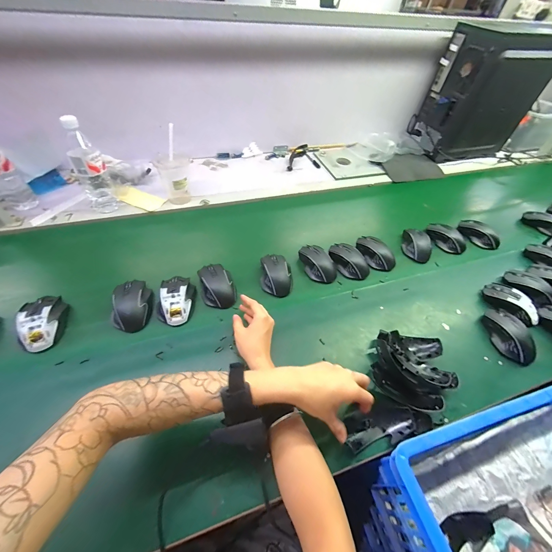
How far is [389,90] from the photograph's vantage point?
96.2 centimetres

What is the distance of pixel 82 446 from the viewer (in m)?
0.261

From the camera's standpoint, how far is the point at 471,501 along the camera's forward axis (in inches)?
16.85

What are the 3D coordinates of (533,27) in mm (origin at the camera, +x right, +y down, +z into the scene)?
(973, -941, 992)

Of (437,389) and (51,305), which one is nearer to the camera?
(437,389)

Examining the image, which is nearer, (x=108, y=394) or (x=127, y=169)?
(x=108, y=394)

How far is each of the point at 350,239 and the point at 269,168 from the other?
0.397m

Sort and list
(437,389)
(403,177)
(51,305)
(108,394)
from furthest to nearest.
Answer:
(403,177)
(51,305)
(437,389)
(108,394)

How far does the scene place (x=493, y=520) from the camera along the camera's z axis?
43.3cm

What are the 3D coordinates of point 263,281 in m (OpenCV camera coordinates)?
(-0.030, 0.012, 0.613)

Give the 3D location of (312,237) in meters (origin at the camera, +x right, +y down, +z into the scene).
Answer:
(0.118, -0.123, 0.837)

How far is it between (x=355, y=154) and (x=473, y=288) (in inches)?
26.36

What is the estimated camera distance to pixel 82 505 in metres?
0.339

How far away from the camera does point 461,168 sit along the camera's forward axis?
1.046m

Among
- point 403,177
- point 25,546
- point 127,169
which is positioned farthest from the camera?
point 403,177

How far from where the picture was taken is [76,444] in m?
0.259

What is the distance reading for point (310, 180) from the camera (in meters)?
0.910

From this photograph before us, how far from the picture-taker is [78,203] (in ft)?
2.554

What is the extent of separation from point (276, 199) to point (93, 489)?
740mm

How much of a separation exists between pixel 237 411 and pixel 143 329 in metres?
0.302

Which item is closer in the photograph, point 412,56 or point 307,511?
point 307,511

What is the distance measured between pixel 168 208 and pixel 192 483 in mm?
651

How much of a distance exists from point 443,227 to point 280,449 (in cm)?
71.8
